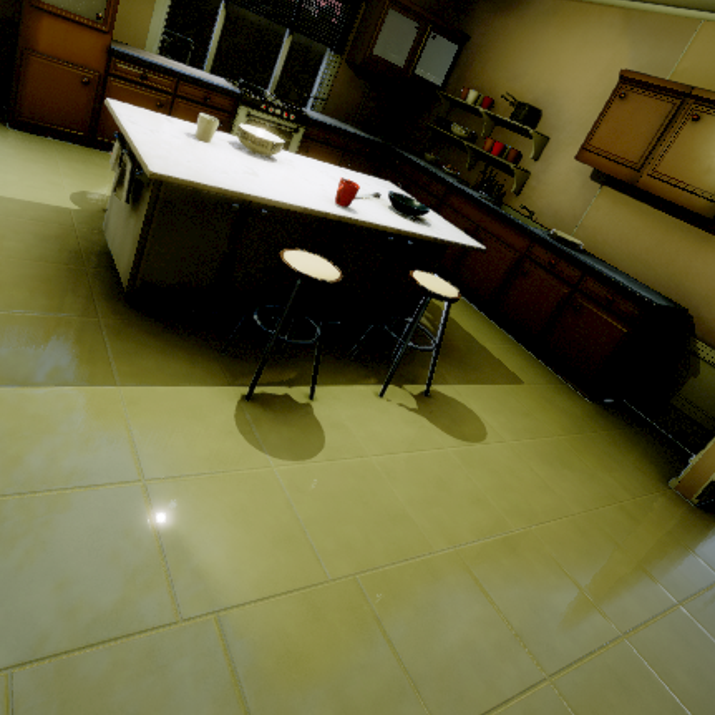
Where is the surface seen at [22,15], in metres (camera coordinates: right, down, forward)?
(-2.53, -2.58, 3.67)

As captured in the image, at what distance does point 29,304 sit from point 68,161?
2.18 meters

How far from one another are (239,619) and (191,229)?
168 cm

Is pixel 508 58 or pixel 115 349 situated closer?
pixel 115 349

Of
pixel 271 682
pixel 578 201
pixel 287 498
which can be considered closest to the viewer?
pixel 271 682

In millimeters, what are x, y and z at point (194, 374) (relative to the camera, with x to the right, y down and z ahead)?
(-746, 66, 2411)

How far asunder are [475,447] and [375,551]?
1.07m

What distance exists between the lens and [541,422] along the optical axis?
347 cm

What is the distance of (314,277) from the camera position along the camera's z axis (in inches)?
87.9

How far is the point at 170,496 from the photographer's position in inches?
71.6

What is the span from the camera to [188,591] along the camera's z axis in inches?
62.4

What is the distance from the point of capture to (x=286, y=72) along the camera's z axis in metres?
9.26

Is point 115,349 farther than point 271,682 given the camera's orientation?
Yes

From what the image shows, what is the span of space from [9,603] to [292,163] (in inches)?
103

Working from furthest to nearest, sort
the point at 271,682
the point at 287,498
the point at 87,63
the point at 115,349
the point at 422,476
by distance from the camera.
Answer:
the point at 87,63, the point at 422,476, the point at 115,349, the point at 287,498, the point at 271,682

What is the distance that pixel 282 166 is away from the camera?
300cm

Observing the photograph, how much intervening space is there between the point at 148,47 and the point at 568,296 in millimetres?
4369

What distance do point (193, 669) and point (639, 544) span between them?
2.24 m

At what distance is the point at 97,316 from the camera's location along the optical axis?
2461mm

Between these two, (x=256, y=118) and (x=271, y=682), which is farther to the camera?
(x=256, y=118)

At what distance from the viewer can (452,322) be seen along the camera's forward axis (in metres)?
4.34

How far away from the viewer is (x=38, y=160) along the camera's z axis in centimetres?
370

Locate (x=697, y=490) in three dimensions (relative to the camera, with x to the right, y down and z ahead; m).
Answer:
(2.02, 0.77, 3.35)
